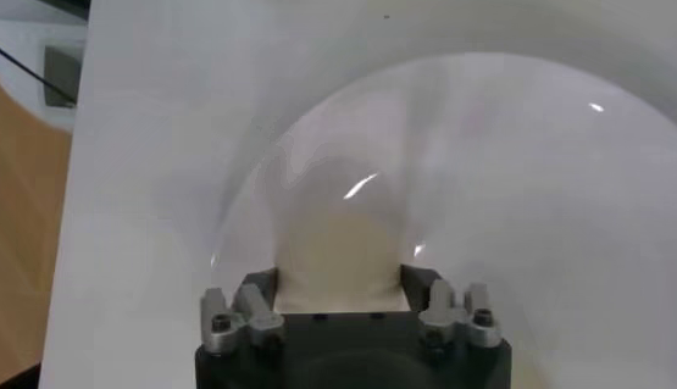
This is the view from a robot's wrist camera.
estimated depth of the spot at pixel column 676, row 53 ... 24.8 cm
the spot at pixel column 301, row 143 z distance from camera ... 23.7 cm
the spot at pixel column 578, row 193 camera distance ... 24.5 cm
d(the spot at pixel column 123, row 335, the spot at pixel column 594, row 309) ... 30.2 cm
